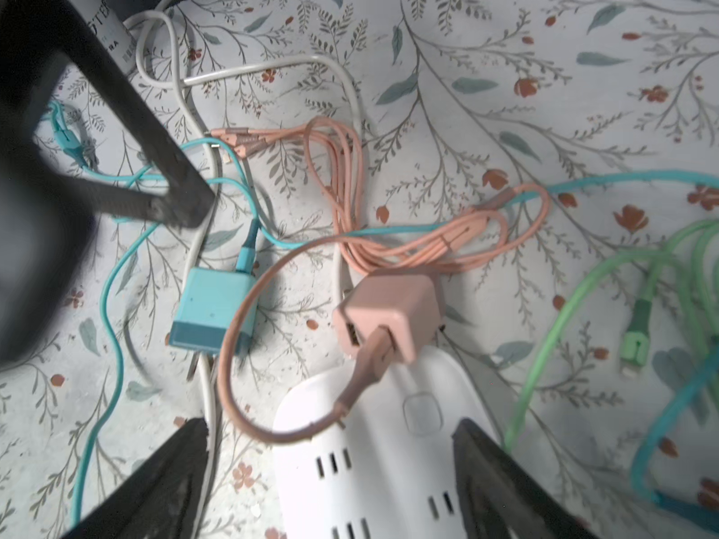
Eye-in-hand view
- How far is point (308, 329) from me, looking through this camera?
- About 18.5 centimetres
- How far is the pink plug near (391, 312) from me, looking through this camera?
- About 12.8 centimetres
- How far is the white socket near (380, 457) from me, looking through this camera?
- About 13.5 centimetres
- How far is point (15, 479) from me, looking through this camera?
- About 17.3 centimetres
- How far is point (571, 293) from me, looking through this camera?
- About 17.9 centimetres
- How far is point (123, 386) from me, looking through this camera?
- About 18.5 centimetres
